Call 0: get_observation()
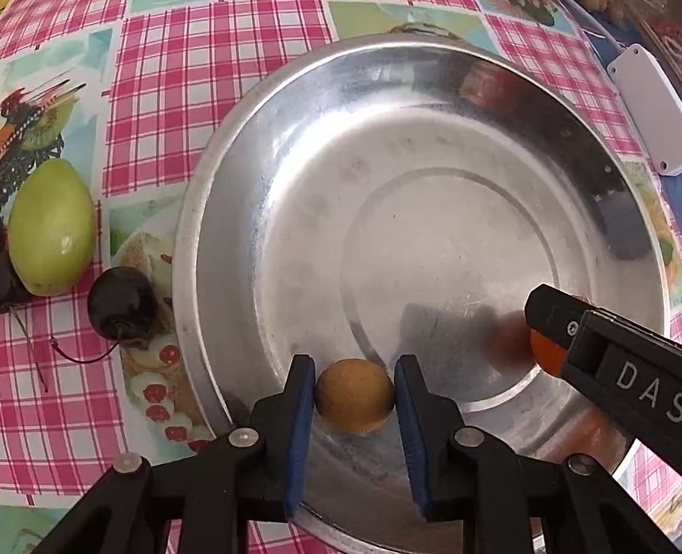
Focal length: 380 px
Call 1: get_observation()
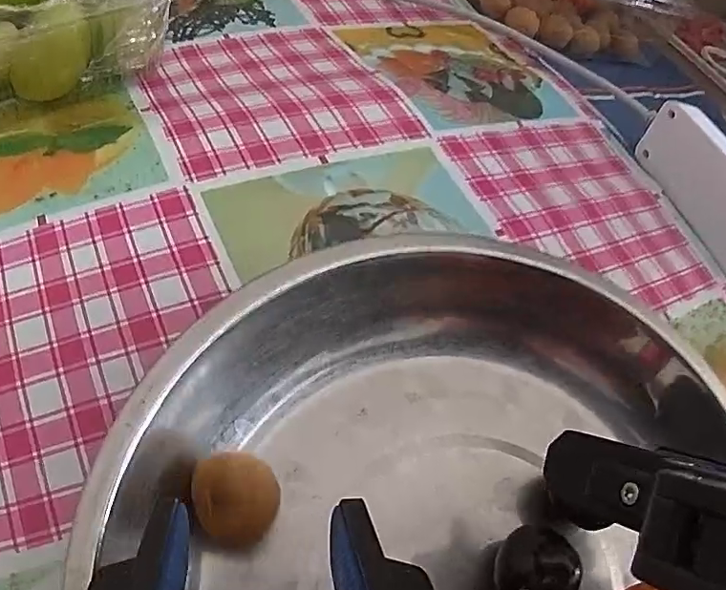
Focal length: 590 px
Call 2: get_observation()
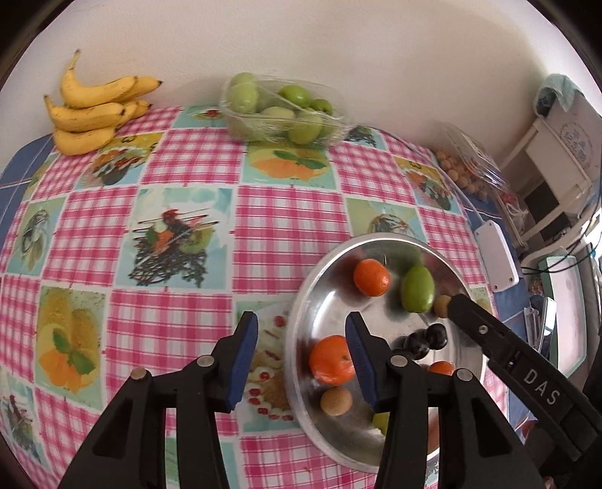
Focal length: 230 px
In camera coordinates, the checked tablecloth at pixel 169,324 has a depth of 17 cm.
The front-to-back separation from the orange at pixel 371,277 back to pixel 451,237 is 9 cm.
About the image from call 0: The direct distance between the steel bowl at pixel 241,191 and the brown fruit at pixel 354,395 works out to 8 cm.
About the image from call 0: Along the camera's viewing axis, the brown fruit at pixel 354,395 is 11 cm out.
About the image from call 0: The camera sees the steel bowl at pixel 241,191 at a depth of 14 cm.
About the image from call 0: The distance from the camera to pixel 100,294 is 12 cm.
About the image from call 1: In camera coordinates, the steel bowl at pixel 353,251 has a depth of 19 cm.
